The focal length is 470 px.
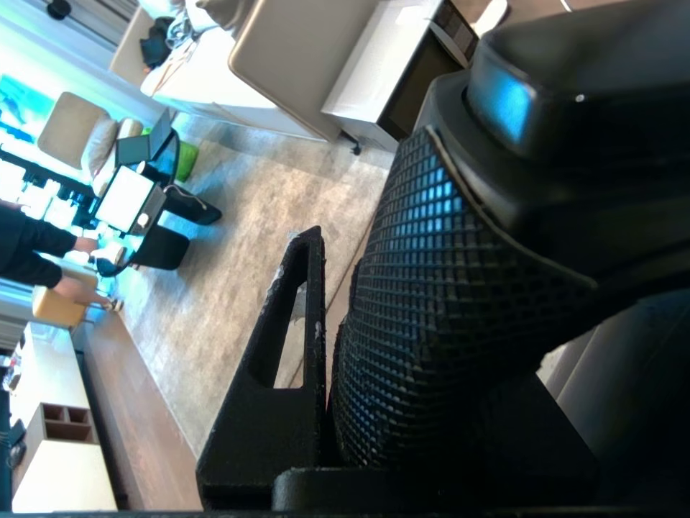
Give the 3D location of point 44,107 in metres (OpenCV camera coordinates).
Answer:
(-2.534, -1.279, 3.791)

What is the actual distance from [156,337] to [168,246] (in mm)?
587

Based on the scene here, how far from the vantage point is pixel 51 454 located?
2.381 m

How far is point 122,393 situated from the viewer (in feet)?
9.777

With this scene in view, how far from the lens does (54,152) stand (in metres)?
3.703

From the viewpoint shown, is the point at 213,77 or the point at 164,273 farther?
the point at 164,273

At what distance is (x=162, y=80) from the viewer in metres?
3.179

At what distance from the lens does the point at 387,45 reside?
5.433 ft

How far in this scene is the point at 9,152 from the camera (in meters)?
3.796

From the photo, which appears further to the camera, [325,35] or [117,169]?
[117,169]

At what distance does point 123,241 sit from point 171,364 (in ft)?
2.472

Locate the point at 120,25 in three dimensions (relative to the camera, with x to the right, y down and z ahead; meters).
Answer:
(-1.796, -1.866, 3.623)

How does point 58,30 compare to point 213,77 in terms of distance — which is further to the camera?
point 58,30

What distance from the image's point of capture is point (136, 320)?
321.0cm

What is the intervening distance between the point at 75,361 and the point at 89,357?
24.4 centimetres

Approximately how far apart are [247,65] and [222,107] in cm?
82.7

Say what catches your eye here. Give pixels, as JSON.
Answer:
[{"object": "textured kettle handle", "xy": [461, 288]}]

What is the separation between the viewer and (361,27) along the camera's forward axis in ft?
5.939
